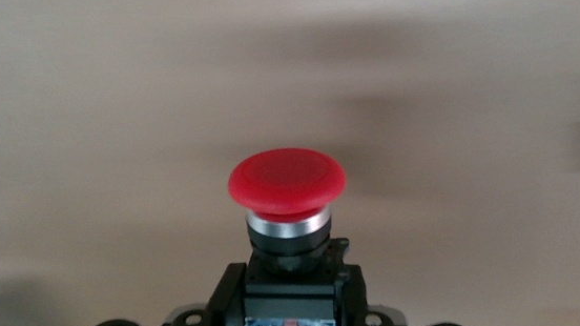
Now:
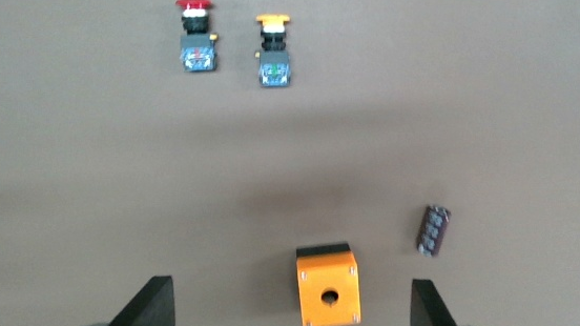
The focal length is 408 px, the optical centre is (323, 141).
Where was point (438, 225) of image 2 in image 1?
out of view
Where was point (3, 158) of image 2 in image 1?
[241, 230]
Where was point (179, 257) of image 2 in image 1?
out of view
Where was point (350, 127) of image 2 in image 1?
out of view
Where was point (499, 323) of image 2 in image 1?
out of view
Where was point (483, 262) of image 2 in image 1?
out of view
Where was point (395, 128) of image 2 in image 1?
out of view
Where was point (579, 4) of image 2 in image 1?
out of view
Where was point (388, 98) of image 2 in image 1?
out of view
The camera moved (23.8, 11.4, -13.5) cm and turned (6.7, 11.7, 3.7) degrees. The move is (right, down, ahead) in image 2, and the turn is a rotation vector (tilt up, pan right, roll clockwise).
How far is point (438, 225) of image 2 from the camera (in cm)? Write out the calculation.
In image 1: out of view, so can't triangulate
Estimated depth ≈ 52.7 cm
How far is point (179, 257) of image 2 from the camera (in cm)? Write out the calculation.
In image 1: out of view, so can't triangulate
Estimated depth ≈ 52.8 cm
